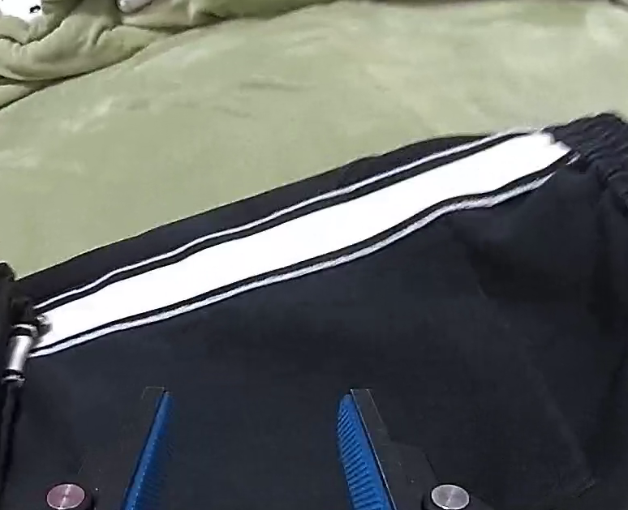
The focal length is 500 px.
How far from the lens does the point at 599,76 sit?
39.0cm

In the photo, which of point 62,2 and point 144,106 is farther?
point 62,2

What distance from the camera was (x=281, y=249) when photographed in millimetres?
264

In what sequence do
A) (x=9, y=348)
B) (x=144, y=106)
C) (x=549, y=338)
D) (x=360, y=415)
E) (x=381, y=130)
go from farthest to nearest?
(x=144, y=106), (x=381, y=130), (x=9, y=348), (x=549, y=338), (x=360, y=415)

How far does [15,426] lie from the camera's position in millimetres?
224

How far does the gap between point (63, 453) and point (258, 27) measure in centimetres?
60.5

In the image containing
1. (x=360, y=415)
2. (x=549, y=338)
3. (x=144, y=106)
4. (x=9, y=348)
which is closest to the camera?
(x=360, y=415)

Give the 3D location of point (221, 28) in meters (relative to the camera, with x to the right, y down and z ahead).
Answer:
(-0.126, -0.329, 0.666)

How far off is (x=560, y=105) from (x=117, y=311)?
1.196 ft

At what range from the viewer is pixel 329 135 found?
0.393 m

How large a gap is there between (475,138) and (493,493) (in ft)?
0.617

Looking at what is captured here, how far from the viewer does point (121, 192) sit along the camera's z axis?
0.400 meters

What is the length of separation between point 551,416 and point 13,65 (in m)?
0.872

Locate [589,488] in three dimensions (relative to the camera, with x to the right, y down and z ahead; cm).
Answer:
(10.7, 8.5, 15.4)

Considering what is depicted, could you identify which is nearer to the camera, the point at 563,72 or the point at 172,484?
the point at 172,484

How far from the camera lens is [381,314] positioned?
0.228 meters

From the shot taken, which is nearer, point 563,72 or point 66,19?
point 563,72

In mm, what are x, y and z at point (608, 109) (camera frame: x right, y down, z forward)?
(245, -120, 349)

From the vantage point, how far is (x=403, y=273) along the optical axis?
0.784 ft

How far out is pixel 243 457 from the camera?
198mm

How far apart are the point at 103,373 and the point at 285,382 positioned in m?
0.097

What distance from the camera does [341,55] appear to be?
1.666 ft
